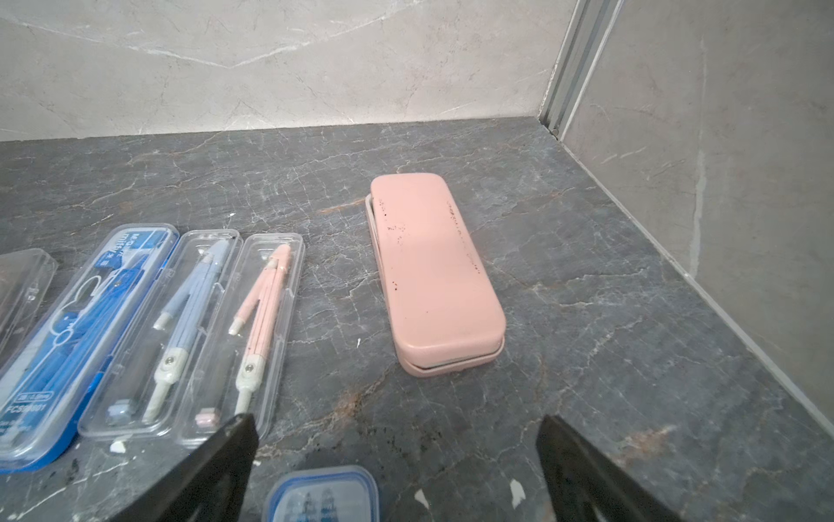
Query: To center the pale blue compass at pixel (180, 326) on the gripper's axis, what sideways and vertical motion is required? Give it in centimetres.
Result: The in-plane displacement from the gripper axis to the pale blue compass at pixel (180, 326) amounts to 14.9 centimetres left and 3.3 centimetres down.
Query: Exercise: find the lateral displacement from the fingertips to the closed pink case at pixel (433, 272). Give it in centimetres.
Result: Roughly 1.7 centimetres right.
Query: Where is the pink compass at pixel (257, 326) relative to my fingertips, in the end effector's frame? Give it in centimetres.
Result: Measured from the fingertips in the gripper frame, the pink compass at pixel (257, 326) lies 10.0 centimetres left, 3.4 centimetres down and 9.2 centimetres forward.
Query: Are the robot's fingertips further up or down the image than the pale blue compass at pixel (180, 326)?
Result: In the image, the robot's fingertips appear further down.
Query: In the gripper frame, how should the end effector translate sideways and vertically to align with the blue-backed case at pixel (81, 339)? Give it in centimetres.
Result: The in-plane displacement from the gripper axis to the blue-backed case at pixel (81, 339) amounts to 20.3 centimetres left and 3.4 centimetres down.
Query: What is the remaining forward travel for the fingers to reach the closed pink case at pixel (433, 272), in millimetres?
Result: The closed pink case at pixel (433, 272) is 113 millimetres ahead.
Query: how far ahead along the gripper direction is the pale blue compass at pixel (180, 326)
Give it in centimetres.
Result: 9.0 centimetres along the approach axis.
